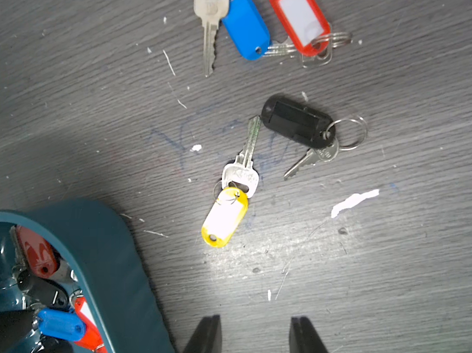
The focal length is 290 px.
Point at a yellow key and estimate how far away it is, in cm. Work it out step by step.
Pixel: (228, 211)
Edge pixels: (209, 245), (239, 189)
Size in the image = √((239 - 209)² + (245 - 189)²) = 64 px
Actual size ≈ 4.9 cm
Distance from the camera = focal length · actual size / size in the image = 290 · 4.9 / 64 = 22.2 cm
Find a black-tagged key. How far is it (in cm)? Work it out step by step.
Pixel: (294, 119)
Edge pixels: (264, 106), (331, 137)
Size in the image = √((331 - 264)² + (137 - 106)²) = 74 px
Actual size ≈ 4.7 cm
Distance from the camera = focal length · actual size / size in the image = 290 · 4.7 / 74 = 18.4 cm
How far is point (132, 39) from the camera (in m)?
0.198
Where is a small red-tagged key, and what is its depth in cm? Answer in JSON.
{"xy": [299, 14], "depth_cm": 16.9}
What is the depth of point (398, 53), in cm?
16.8
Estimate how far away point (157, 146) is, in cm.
21.1
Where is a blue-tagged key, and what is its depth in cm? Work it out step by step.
Pixel: (245, 25)
Edge pixels: (226, 28), (258, 11)
Size in the image = √((258 - 226)² + (28 - 11)²) = 36 px
Actual size ≈ 2.1 cm
Distance from the camera = focal length · actual size / size in the image = 290 · 2.1 / 36 = 16.9 cm
